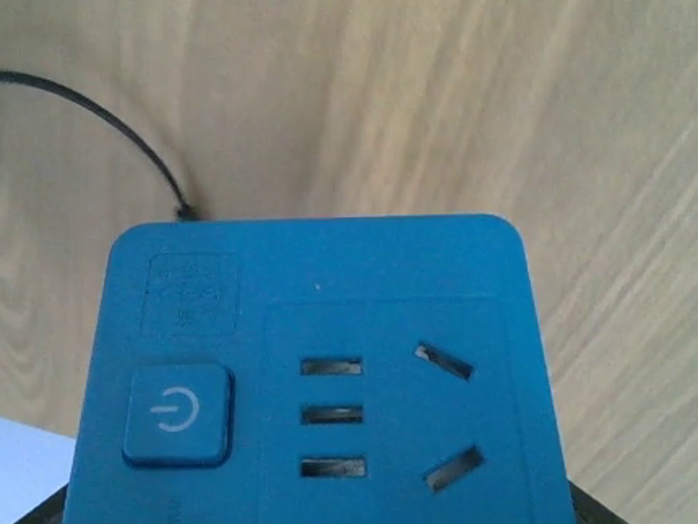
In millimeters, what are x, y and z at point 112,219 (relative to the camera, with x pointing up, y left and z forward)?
(11, 64, 170)

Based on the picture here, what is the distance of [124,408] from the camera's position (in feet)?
0.251

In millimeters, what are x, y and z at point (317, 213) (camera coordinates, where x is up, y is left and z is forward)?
(12, 8, 159)

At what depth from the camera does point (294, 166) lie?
15.1 centimetres

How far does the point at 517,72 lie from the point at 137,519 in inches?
4.19

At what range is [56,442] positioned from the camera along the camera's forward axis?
0.833 feet

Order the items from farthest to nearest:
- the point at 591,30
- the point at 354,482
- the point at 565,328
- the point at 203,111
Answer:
the point at 565,328 > the point at 203,111 > the point at 591,30 > the point at 354,482

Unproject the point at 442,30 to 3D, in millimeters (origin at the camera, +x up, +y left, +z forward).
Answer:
(45, -18, 127)

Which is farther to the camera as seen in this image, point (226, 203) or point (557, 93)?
point (226, 203)

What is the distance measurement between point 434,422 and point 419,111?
0.081m

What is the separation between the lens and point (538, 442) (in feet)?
0.247

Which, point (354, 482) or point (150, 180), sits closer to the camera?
point (354, 482)

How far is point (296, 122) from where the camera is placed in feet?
0.473

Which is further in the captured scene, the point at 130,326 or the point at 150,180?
the point at 150,180

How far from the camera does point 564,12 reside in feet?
0.398

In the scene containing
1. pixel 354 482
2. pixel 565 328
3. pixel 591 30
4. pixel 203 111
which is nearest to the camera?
pixel 354 482

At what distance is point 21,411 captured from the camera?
9.51 inches

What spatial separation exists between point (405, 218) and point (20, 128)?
0.114 m

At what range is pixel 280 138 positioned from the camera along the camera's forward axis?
5.79 inches

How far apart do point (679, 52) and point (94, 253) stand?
151 mm

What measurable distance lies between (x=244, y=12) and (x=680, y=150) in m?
0.094

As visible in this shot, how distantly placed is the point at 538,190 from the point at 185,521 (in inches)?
4.23

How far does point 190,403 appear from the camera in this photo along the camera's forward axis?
7.5cm
